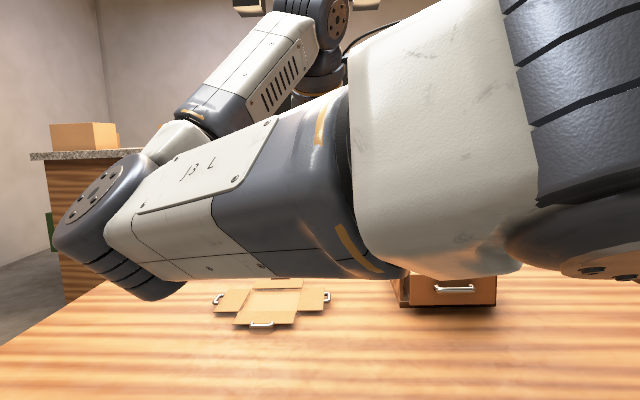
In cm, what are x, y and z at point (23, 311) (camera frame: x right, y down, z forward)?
(-199.1, 74.9, 257.2)

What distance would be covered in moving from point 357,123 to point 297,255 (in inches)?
2.57

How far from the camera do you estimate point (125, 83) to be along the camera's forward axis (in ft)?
17.22

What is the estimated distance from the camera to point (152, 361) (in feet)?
1.92

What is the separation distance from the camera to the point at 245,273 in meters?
0.19

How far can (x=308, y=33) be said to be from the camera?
1.140 feet

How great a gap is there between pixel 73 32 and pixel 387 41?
19.070 feet

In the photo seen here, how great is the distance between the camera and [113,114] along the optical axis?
17.477 ft

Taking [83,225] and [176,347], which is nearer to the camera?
[83,225]

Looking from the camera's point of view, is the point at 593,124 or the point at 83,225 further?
the point at 83,225

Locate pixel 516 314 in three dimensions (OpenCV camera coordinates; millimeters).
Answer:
(353, 206, 688)

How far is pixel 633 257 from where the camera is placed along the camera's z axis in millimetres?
87

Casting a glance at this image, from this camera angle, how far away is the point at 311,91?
412 millimetres

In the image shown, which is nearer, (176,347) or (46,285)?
(176,347)

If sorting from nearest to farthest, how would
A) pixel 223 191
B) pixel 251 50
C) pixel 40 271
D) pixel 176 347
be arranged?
pixel 223 191 → pixel 251 50 → pixel 176 347 → pixel 40 271

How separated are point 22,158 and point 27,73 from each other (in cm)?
89.3

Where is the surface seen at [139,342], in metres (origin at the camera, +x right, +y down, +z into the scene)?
(-0.303, 0.239, 0.643)

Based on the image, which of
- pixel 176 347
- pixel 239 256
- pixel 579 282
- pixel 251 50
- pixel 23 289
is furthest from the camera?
pixel 23 289

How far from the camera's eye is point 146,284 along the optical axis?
0.25m

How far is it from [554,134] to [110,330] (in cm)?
78.3

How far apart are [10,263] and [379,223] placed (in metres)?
4.68

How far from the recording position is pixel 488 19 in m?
0.10

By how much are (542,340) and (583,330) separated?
0.279 ft
